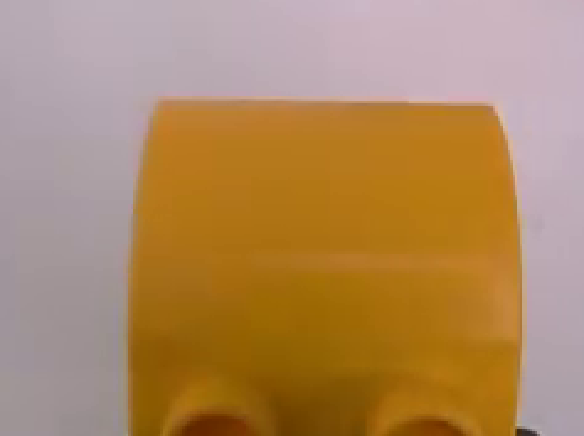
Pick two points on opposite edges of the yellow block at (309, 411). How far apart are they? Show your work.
Actual size ≈ 3.0 cm
Edges: (131, 410), (512, 413)
Size in the image = √((512 - 131)² + (413 - 410)²) = 381 px
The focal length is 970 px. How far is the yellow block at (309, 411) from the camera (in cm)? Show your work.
Distance = focal length · actual size / size in the image = 970 · 3.0 / 381 = 7.6 cm
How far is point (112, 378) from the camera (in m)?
0.164
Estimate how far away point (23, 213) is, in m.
0.164
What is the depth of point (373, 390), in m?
0.076
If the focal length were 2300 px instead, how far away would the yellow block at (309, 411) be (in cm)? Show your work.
Distance = focal length · actual size / size in the image = 2300 · 3.0 / 381 = 18.1 cm
